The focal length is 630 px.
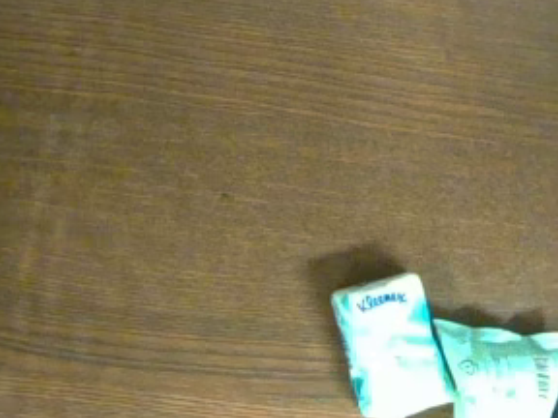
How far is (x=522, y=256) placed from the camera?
405 millimetres

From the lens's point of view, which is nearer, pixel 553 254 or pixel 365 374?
pixel 365 374

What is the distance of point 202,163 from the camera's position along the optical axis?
15.70 inches

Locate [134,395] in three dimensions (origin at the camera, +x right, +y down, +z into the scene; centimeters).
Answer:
(-8.6, 11.1, 38.3)

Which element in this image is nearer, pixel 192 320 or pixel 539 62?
pixel 192 320

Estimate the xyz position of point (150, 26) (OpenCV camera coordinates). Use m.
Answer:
(-0.085, -0.121, 0.405)

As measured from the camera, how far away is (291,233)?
15.67 inches

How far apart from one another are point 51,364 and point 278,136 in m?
0.196

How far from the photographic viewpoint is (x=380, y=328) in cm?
36.6

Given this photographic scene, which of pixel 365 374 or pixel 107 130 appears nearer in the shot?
pixel 365 374

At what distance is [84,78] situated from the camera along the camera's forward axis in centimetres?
39.9

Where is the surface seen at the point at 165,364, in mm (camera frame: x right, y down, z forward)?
(-68, 93, 385)

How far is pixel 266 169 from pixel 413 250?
10.6 cm

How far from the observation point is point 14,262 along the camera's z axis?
0.386m

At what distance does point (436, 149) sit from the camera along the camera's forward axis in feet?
1.342

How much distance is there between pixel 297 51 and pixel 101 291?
0.646ft

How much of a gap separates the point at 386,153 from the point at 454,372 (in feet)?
0.454

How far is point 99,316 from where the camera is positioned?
386mm

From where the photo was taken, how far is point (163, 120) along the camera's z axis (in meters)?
0.400

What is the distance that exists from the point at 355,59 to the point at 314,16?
0.040 metres

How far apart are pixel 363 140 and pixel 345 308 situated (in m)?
0.109
